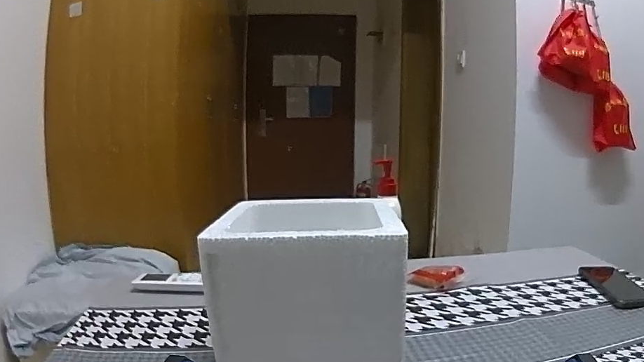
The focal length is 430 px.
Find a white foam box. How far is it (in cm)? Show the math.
Position in the image: (303, 280)
Edges: (205, 302), (404, 299)
Apparent size = √((404 - 205)² + (302 - 299)²) = 199 px
Physical size ≈ 16.9 cm
Depth = focal length × physical size / apparent size = 430 × 16.9 / 199 = 36.5 cm
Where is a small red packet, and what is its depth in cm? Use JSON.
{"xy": [431, 276], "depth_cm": 66.7}
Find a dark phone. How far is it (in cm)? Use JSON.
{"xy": [622, 292], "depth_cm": 60.2}
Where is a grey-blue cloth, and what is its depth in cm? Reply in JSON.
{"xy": [38, 311], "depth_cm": 99.6}
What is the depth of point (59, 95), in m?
1.274
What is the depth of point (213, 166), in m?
2.222
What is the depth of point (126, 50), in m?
1.306
